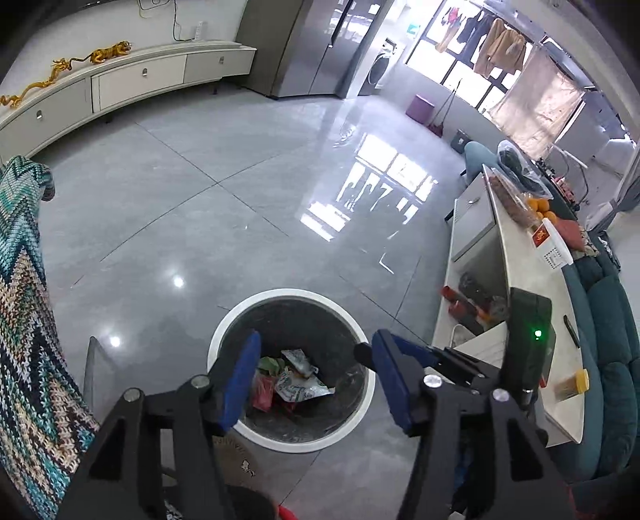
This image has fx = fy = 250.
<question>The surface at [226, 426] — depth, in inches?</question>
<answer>about 2.5 inches</answer>
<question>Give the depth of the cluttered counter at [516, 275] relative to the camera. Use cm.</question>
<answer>about 42.9 centimeters</answer>
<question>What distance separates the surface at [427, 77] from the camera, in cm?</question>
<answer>about 235.7 centimeters</answer>
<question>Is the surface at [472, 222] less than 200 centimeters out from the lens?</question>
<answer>yes</answer>
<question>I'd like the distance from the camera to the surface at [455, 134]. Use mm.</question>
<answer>about 2663 millimeters</answer>
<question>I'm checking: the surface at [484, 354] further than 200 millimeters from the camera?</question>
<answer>yes</answer>
